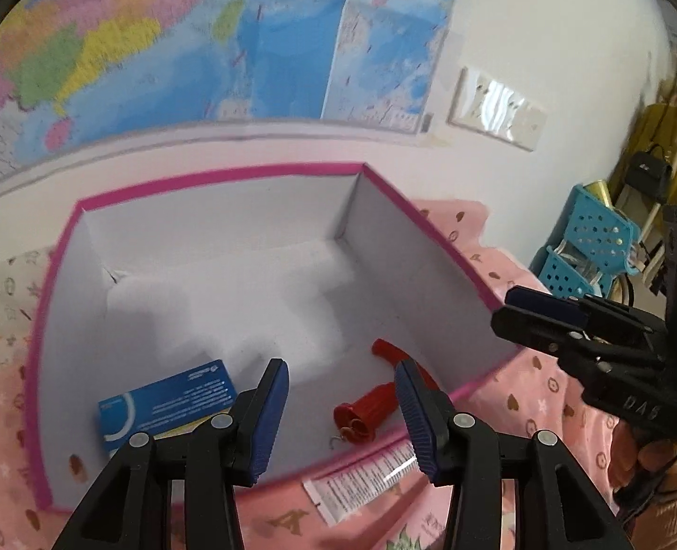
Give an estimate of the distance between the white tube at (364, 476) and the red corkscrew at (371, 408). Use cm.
Approximately 5.2 centimeters.

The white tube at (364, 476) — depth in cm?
Approximately 16.9 centimeters.

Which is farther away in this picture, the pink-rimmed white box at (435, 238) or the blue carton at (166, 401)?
The pink-rimmed white box.

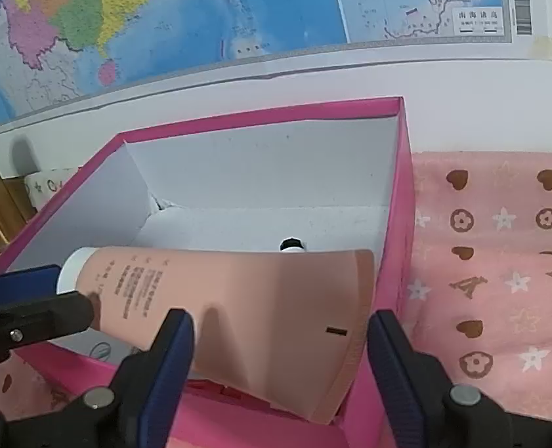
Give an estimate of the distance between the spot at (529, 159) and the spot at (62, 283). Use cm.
Approximately 33.5 centimeters.

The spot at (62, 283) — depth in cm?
Approximately 19.3 centimeters.

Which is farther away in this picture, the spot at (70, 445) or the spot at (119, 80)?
The spot at (119, 80).

